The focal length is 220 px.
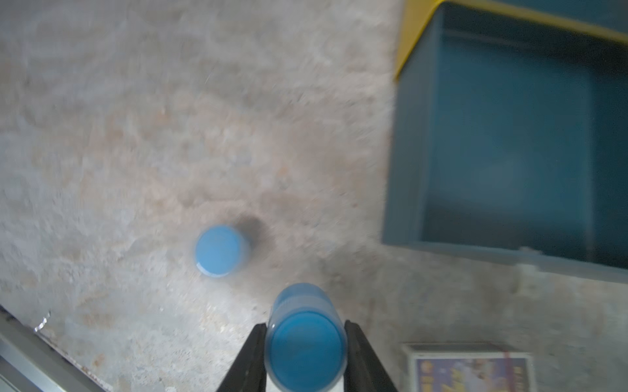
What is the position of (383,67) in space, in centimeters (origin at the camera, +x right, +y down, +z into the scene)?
(7.4, -12.3, 20.9)

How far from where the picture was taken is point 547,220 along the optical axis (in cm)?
18.5

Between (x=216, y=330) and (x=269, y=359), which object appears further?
(x=216, y=330)

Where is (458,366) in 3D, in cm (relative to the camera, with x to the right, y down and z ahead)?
(10.9, 10.6, 15.6)

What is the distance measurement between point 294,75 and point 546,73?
22.8 cm

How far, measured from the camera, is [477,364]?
0.157 m

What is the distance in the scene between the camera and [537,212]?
186 millimetres

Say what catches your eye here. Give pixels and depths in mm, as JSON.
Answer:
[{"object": "blue paint can", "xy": [306, 347], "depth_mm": 83}, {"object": "small printed box", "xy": [468, 366], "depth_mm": 156}]

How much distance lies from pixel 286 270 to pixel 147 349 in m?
0.116

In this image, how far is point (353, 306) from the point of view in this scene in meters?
0.173

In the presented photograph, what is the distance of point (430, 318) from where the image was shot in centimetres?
17.3

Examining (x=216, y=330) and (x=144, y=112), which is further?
(x=144, y=112)

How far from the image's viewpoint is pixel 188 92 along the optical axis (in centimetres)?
20.2

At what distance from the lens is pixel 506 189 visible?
18.8 cm

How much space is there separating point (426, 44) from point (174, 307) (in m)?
0.262

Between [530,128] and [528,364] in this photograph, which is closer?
[528,364]

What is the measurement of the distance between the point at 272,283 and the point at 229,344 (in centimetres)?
5.2

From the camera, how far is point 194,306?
171 mm
